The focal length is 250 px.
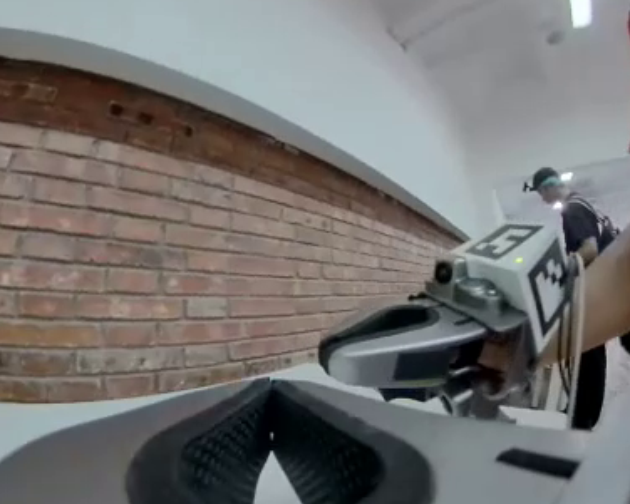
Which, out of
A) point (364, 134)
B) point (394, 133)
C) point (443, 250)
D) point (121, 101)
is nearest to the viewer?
point (121, 101)

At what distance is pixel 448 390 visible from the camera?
0.559ft

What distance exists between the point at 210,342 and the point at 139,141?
0.551m

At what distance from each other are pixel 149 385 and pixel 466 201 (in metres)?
2.750

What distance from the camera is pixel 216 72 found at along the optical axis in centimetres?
52.9

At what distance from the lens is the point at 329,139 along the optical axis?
824 millimetres

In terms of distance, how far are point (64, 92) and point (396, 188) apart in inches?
50.74

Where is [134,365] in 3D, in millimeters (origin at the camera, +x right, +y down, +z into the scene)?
(-399, 263, 452)

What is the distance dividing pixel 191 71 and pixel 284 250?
0.572 m

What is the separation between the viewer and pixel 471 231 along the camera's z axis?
7.767 ft

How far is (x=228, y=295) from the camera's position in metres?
0.652

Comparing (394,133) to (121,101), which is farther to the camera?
(394,133)

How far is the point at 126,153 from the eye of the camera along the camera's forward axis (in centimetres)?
48.1

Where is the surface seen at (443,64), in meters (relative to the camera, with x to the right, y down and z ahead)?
(1.396, -1.921, 2.234)

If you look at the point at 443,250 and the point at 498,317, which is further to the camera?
the point at 443,250

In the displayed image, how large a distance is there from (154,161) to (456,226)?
2049 mm

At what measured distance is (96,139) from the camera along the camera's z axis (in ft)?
1.401

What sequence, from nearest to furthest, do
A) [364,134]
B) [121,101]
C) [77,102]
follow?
1. [77,102]
2. [121,101]
3. [364,134]

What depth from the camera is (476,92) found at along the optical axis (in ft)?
8.585

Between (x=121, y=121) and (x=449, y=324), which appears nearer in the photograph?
(x=449, y=324)

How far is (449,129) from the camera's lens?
229.6cm

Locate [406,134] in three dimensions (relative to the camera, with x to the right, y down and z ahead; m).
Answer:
(0.529, -0.656, 1.364)

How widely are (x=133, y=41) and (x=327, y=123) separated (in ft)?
2.062
